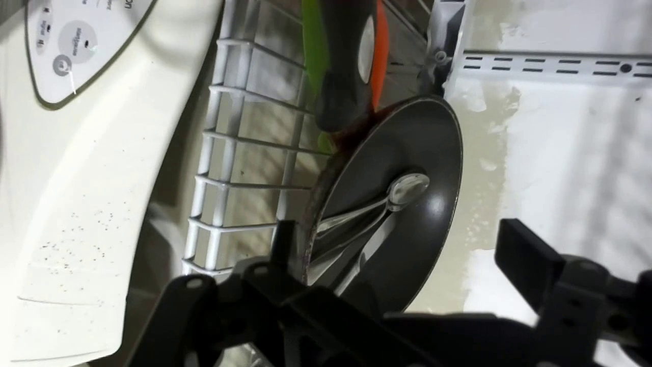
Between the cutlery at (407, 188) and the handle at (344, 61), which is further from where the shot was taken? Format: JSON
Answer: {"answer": "cutlery"}
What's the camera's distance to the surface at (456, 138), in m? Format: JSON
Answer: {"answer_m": 0.329}
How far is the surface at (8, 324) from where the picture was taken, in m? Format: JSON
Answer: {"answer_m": 0.346}
